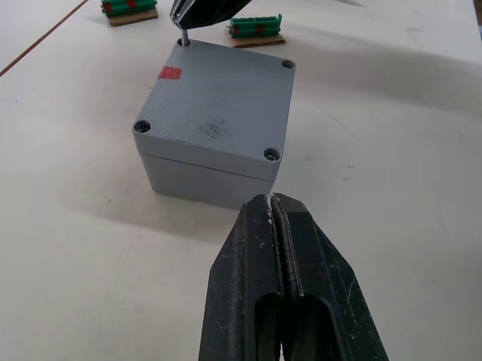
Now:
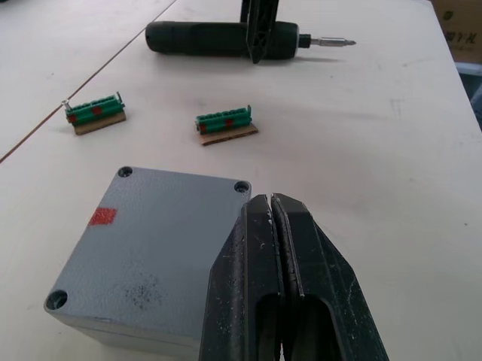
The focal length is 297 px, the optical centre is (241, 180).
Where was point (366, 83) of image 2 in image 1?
[387, 11]
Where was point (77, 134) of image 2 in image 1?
[111, 25]
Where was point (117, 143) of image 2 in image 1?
[151, 37]
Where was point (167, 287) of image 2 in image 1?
[232, 126]
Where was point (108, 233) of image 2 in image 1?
[176, 85]
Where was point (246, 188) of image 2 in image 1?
[291, 67]
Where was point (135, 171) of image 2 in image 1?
[193, 43]
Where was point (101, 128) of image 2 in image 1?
[134, 22]
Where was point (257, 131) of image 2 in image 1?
[284, 41]
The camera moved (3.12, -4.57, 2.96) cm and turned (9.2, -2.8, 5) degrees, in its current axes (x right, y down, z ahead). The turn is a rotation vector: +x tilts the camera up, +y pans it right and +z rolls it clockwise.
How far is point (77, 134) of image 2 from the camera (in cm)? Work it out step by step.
Same point in image 1: (111, 25)
Lens distortion: small
Corrected for the turn = (111, 25) rotated by (-9.2, 2.8, -5) degrees = (126, 94)
Parallax in x = 126 - 77 = 49 px
Pixels from centre = 126 - 241 = -115 px
Depth = (focal length · move right - pixels from centre · move ahead) / parallax = (297 · 3.12 - (-115) · 2.96) / 49 = (926.64 - (-340.4)) / 49 = 1267.04 / 49 = 25.9 cm
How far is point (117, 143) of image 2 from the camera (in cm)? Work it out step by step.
Same point in image 1: (151, 37)
Lens distortion: small
Corrected for the turn = (151, 37) rotated by (-9.2, 2.8, -5) degrees = (162, 100)
Parallax in x = 162 - 117 = 45 px
Pixels from centre = 162 - 241 = -79 px
Depth = (focal length · move right - pixels from centre · move ahead) / parallax = (297 · 3.12 - (-79) · 2.96) / 45 = (926.64 - (-233.84)) / 45 = 1160.48 / 45 = 25.8 cm
